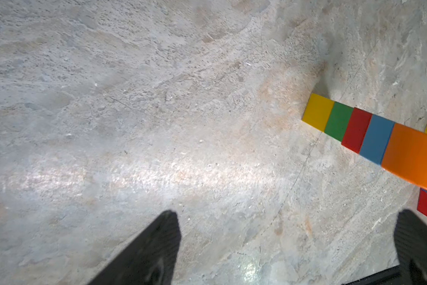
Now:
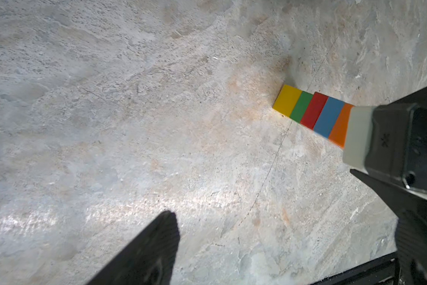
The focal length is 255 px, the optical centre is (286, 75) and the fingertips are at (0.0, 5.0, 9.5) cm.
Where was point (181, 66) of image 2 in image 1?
[211, 73]
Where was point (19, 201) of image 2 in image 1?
[46, 211]
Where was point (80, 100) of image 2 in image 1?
[106, 109]
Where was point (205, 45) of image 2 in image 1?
[238, 50]
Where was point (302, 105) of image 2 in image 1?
[336, 119]
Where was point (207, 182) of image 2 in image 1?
[232, 192]
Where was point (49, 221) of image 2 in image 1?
[76, 230]
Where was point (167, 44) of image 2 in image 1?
[198, 49]
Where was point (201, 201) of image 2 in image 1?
[226, 211]
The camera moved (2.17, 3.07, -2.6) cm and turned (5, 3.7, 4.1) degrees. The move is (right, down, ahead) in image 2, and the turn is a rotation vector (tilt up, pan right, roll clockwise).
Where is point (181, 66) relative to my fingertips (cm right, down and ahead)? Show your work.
In image 1: (211, 73)
Lens distortion: small
With the camera's turn undone = (211, 73) rotated by (-5, -3.7, -4.1) degrees = (193, 102)
Parallax in y = 102 − 66 = 36 px
Pixels from centre = 102 − 75 = 27 px
Depth = (focal length × move down − pixels from centre × move ahead) ÷ parallax = (255 × 3.07 − 27 × (-2.6)) ÷ 36 = (782.85 − (-70.2)) ÷ 36 = 853.05 ÷ 36 = 23.7 cm
Right of the camera = (x − centre x) × depth ÷ focal length = (181 − 286) × 23.7 ÷ 255 = -9.8 cm
Down from the camera = (y − centre y) × depth ÷ focal length = (66 − 75) × 23.7 ÷ 255 = -0.8 cm
From the fingertips = (right, down, depth) − fingertips = (-9.8, -0.8, 23.7) − (0.0, 5.0, 9.5) = (-9.8, -5.8, 14.2) cm
Between the fingers? no
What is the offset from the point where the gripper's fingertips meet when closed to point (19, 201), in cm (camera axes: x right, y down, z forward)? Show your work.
In image 1: (46, 211)
Lens distortion: small
With the camera's turn undone = (46, 211) rotated by (-5, -3.7, -4.1) degrees = (10, 272)
Parallax in y = 272 − 201 = 71 px
Pixels from centre = 272 − 75 = 197 px
Depth = (focal length × move down − pixels from centre × move ahead) ÷ parallax = (255 × 3.07 − 197 × (-2.6)) ÷ 71 = (782.85 − (-512.2)) ÷ 71 = 1295.05 ÷ 71 = 18.2 cm
Right of the camera ≈ -19.1 cm
Down from the camera ≈ 8.5 cm
From the fingertips = (right, down, depth) − fingertips = (-19.1, 8.5, 18.2) − (0.0, 5.0, 9.5) = (-19.1, 3.5, 8.7) cm
Between the fingers? no
